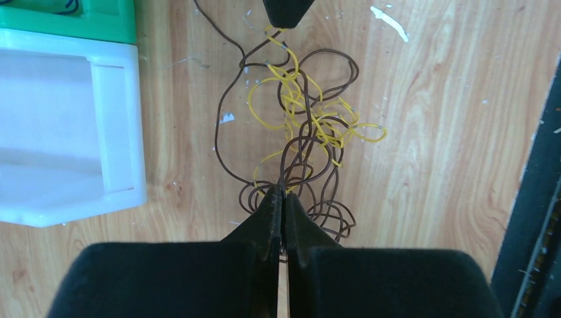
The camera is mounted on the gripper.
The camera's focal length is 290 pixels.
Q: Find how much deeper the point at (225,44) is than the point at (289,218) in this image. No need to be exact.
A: 112mm more distance.
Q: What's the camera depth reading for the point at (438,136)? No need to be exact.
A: That's 209mm.
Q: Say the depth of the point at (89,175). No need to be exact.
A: 251mm or so.
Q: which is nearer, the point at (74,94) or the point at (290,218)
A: Should be the point at (290,218).
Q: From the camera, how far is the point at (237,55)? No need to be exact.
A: Roughly 215mm from the viewpoint.
